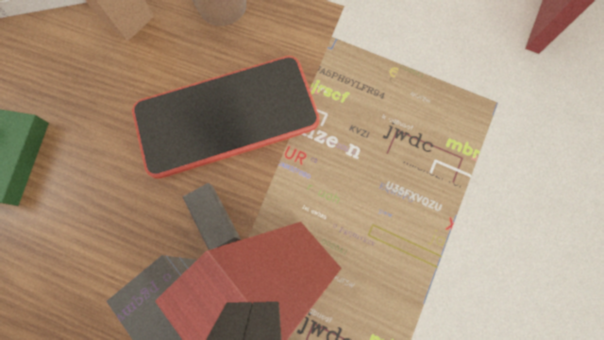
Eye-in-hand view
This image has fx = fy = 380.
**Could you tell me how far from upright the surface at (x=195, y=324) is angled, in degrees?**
72

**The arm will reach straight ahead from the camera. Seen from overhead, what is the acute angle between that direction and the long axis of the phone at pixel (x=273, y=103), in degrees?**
75

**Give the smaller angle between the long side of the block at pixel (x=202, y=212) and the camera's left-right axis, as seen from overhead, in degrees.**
60

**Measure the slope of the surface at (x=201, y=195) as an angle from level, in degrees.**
0

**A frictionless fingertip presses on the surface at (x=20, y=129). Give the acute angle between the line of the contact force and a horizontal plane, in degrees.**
90

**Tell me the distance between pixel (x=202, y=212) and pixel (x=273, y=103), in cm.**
10

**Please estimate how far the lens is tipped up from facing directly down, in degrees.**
15

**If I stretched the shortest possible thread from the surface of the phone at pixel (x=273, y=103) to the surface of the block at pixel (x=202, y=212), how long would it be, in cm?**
2

